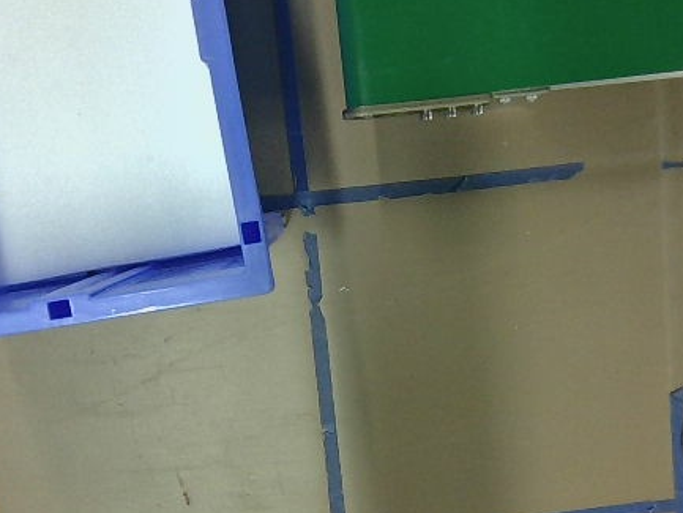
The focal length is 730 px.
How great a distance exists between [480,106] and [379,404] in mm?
207

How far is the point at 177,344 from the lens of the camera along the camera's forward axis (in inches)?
19.38

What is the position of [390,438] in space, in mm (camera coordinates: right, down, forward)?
(34, 125, 497)

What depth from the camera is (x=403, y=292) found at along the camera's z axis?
0.489 meters

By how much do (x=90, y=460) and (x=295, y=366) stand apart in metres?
0.156

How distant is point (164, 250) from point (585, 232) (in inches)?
10.79

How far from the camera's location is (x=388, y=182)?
1.586 ft

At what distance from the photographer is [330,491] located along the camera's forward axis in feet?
1.642

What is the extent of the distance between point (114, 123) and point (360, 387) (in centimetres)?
23.1

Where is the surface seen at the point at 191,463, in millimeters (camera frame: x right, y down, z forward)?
(-104, 143, 499)

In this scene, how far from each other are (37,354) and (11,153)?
0.447 ft

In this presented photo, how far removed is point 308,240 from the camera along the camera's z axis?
48.6 centimetres

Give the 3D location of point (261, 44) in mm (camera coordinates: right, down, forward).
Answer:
(-52, -135, 476)

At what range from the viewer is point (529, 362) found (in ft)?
1.619

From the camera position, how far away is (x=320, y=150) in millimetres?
482

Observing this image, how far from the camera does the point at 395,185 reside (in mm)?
484

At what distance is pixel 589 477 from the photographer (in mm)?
500

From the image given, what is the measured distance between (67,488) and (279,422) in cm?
15.6
